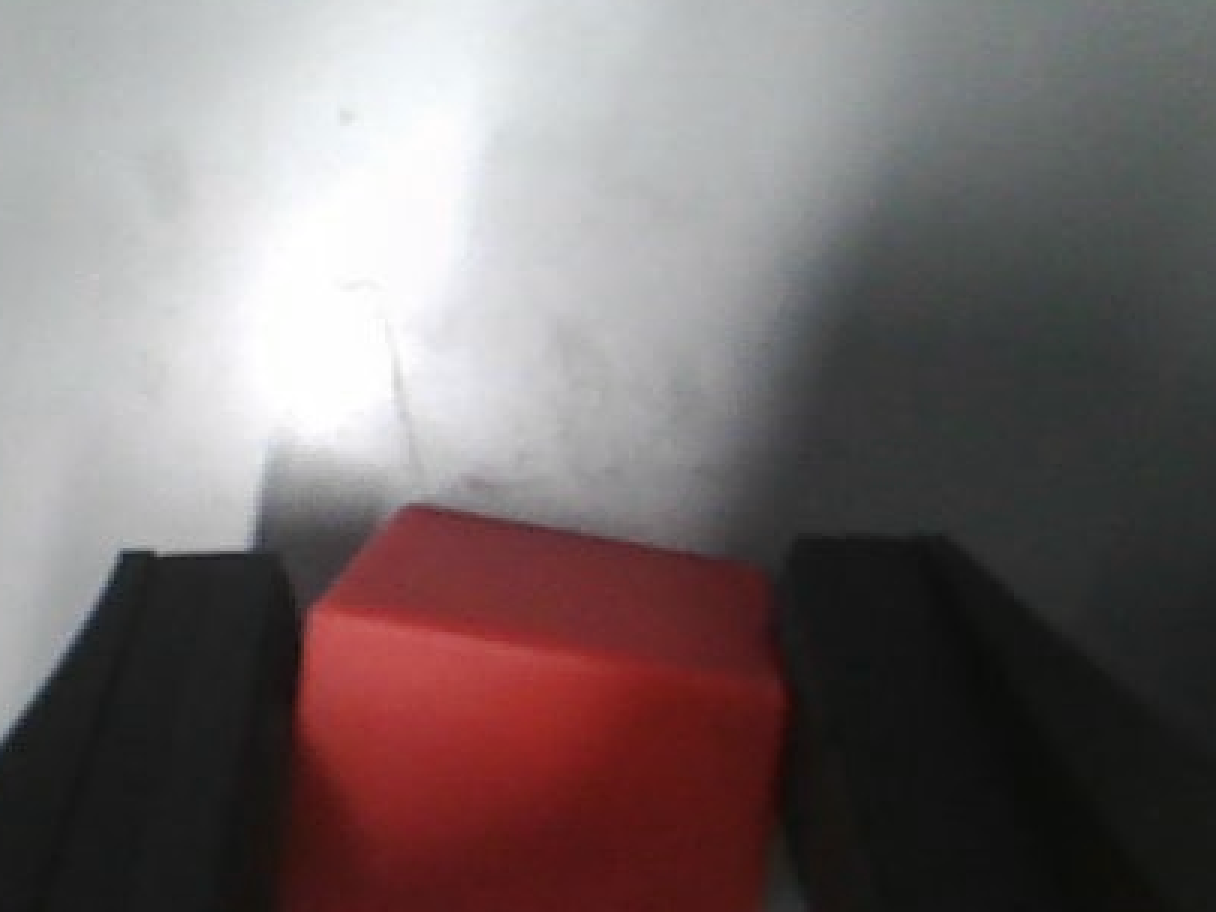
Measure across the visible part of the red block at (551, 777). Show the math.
True span ≈ 3.3 cm
Edge pixels: (296, 758), (773, 795)
Apparent span = √((773 − 296)² + (795 − 758)²) = 478 px
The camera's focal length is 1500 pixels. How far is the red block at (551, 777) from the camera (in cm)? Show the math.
Distance from the camera = focal length × true span / apparent span = 1500 × 3.3 / 478 = 10.4 cm
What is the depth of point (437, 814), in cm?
10.3
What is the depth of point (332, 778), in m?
0.104
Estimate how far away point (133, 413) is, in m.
0.159
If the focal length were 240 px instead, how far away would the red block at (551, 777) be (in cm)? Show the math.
Distance from the camera = focal length × true span / apparent span = 240 × 3.3 / 478 = 1.7 cm
